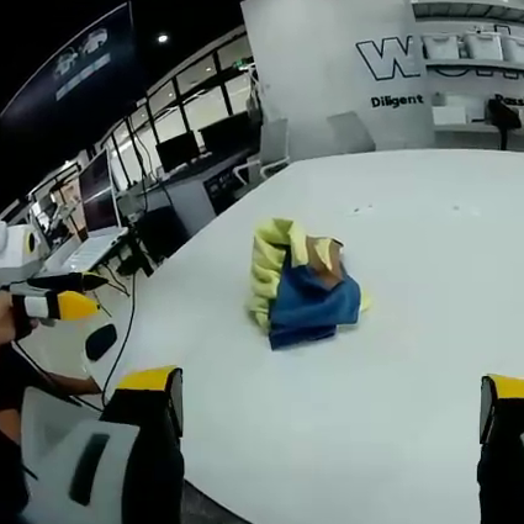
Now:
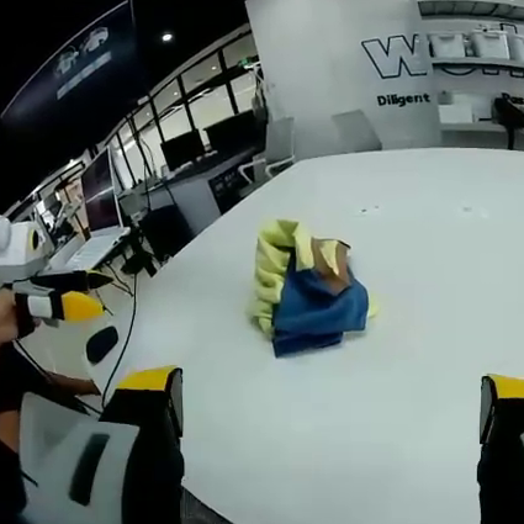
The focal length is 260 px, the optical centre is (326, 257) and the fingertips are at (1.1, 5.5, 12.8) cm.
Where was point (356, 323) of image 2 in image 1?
[349, 317]
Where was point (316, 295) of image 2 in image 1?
[310, 290]
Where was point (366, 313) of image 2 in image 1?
[359, 307]
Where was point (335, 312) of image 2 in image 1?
[329, 306]
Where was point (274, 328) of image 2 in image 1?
[270, 322]
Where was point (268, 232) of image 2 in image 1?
[264, 230]
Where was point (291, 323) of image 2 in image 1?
[287, 317]
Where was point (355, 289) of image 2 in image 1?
[348, 284]
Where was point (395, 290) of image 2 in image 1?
[388, 288]
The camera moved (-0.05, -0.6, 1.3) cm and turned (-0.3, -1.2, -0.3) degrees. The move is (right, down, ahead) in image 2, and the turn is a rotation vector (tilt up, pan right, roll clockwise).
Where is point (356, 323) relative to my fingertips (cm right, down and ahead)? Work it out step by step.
In image 1: (349, 317)
Lens distortion: small
With the camera's turn undone = (349, 317) rotated by (0.3, 1.2, 0.3) degrees = (354, 316)
Shift in y = 316 - 323 = -7 px, too small to triangulate
Depth by eye: about 30.0 cm
Right of the camera: about 3.6 cm
Down from the camera: about 7.9 cm
Offset = (right, down, depth) - fingertips = (3.6, 7.9, 30.0) - (1.1, 5.5, 12.8) = (2.5, 2.4, 17.2) cm
Is that point where the fingertips would close? no
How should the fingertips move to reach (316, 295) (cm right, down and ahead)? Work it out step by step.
In image 1: (310, 290)
Lens distortion: small
With the camera's turn undone = (310, 290) rotated by (0.3, 1.2, 0.3) degrees = (315, 289)
Shift in y = 289 - 295 = -6 px, too small to triangulate
Depth by eye: about 31.9 cm
Right of the camera = (x - centre x) * depth / focal length = (316 - 326) * 31.9 / 260 = -1.2 cm
Down from the camera = (y - centre y) * depth / focal length = (295 - 257) * 31.9 / 260 = 4.7 cm
Offset = (right, down, depth) - fingertips = (-1.2, 4.7, 31.9) - (1.1, 5.5, 12.8) = (-2.3, -0.8, 19.1) cm
Is that point where the fingertips would close? no
